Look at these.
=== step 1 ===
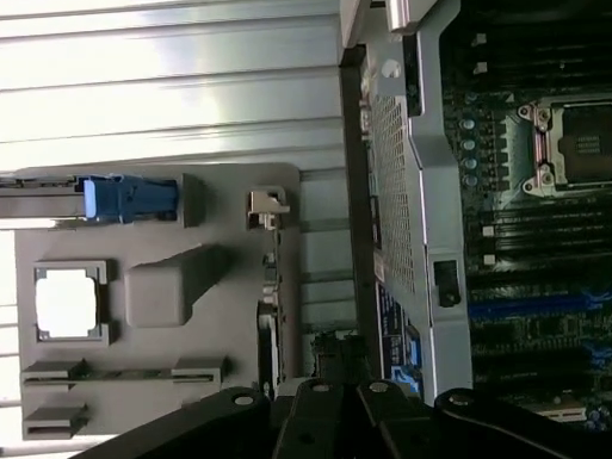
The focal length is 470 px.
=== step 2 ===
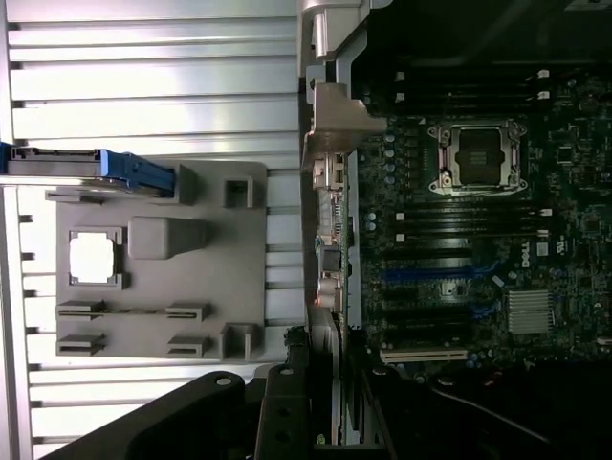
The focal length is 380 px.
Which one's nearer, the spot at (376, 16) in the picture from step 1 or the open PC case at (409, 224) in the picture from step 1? open PC case at (409, 224) in the picture from step 1
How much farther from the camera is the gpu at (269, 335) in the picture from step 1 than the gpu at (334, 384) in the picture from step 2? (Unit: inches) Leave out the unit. 6.1
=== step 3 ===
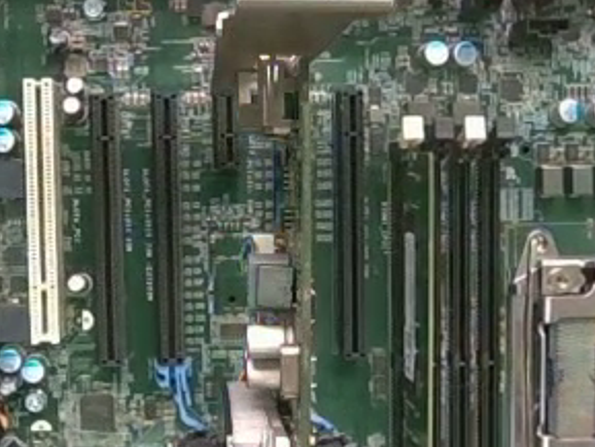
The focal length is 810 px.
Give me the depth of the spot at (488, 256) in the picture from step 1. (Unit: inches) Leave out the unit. 13.0
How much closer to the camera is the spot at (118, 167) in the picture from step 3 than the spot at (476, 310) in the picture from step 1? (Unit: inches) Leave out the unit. 2.9
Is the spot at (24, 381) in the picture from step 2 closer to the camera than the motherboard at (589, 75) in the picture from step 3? no
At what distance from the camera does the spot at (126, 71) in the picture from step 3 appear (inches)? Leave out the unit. 10.5
